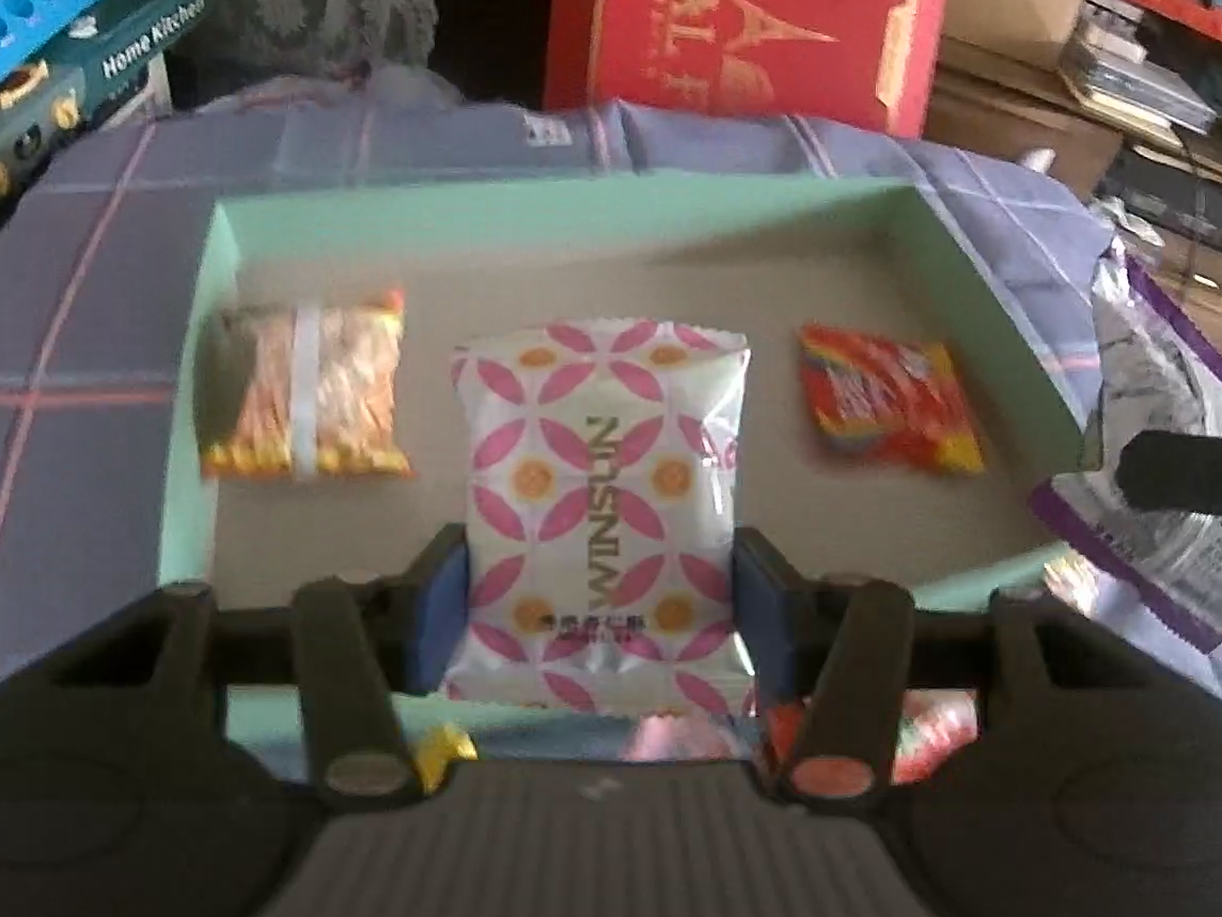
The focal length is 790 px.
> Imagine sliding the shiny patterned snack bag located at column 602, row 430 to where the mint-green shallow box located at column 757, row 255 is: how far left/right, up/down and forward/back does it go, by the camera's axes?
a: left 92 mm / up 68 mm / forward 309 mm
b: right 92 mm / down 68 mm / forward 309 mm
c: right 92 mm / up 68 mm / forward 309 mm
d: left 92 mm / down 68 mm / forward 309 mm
c
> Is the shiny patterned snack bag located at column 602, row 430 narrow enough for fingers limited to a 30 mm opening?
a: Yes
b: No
b
